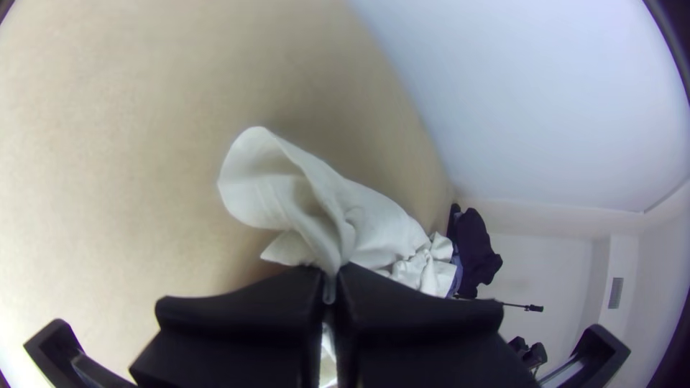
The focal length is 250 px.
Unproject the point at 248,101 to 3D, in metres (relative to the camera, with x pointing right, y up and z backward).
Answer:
(-0.053, 0.065, -0.151)

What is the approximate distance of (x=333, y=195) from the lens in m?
0.11

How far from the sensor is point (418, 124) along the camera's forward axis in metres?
0.43

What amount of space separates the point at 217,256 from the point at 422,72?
505 mm

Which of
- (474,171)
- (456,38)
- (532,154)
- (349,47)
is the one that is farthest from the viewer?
(474,171)

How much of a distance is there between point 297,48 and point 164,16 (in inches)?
4.49

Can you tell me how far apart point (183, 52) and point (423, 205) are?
46.9cm

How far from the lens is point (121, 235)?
0.306ft

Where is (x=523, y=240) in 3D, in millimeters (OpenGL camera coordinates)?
(1599, -339, -1538)

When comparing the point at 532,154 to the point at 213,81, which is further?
the point at 532,154

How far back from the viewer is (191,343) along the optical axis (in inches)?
1.57

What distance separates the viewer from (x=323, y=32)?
0.20m

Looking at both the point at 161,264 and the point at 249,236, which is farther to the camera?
the point at 249,236

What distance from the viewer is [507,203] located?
1.02 meters

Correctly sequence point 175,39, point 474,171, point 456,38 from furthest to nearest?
point 474,171, point 456,38, point 175,39

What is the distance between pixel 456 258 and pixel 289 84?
719mm

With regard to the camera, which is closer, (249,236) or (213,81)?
(213,81)

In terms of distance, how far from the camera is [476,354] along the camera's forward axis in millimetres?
37

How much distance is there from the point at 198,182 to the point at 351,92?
185 millimetres

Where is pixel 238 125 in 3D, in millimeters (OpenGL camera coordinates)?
(-57, 47, -147)

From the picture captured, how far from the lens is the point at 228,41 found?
130mm

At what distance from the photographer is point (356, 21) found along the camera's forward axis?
0.808 feet

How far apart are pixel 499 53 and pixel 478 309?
49.1 centimetres
